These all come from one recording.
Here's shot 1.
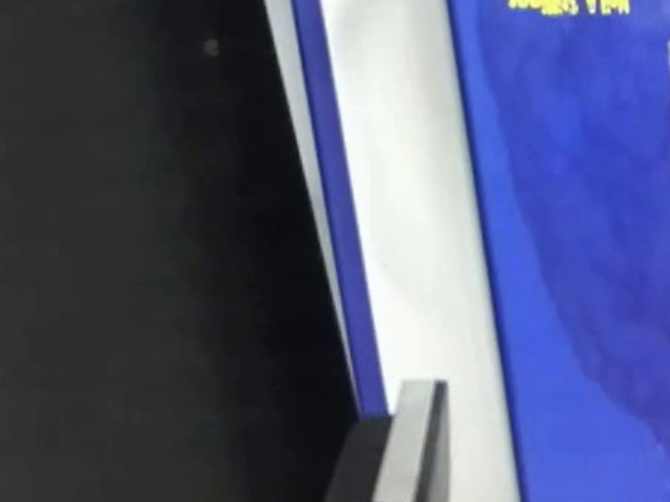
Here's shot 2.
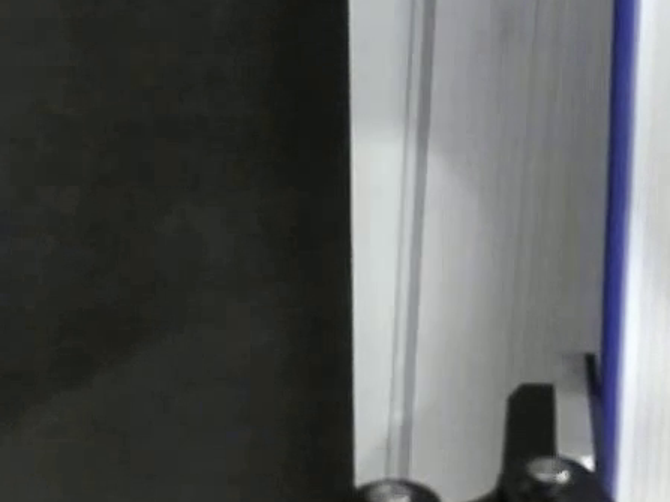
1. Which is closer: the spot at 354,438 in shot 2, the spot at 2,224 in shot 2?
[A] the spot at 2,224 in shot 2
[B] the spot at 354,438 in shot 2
[A]
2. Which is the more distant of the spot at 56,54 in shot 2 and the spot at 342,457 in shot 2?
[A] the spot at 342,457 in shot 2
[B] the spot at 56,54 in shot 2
[A]
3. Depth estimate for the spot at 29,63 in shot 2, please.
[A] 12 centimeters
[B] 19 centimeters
[A]
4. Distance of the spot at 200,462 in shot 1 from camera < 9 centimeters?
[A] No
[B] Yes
[A]
